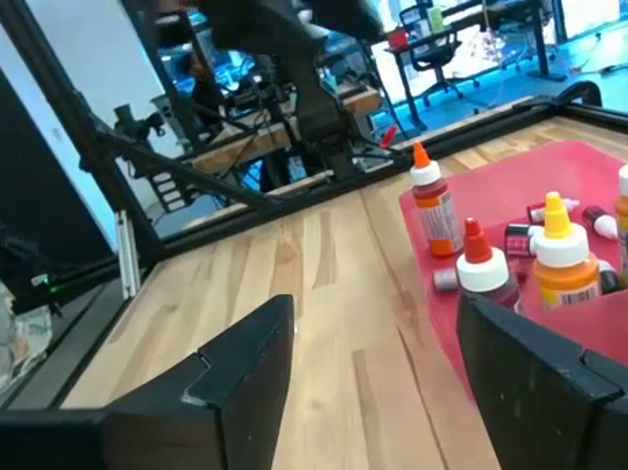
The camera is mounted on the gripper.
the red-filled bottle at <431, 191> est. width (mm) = 33
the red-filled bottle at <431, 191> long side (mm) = 118
